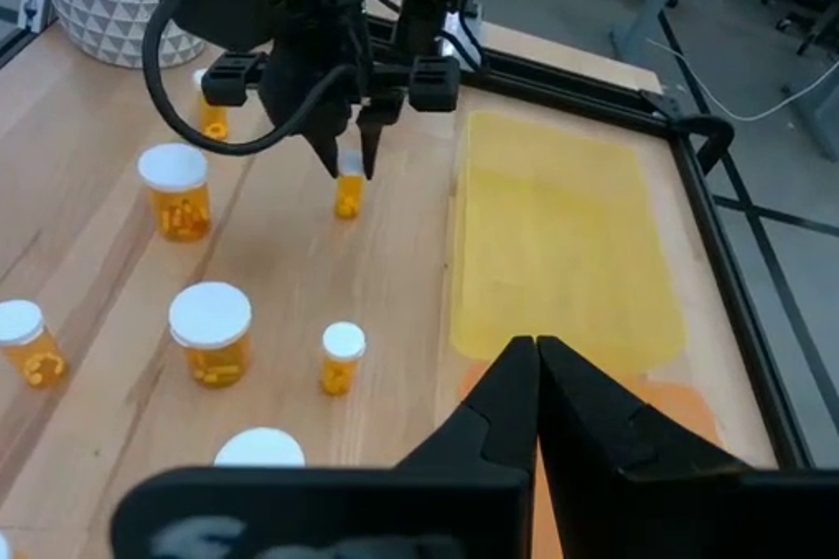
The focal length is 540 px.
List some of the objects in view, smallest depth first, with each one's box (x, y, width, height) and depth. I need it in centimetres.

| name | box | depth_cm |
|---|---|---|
| orange plastic sheet | [458, 364, 264, 195] | 38.7 |
| yellow plastic tray | [450, 112, 236, 264] | 55.2 |

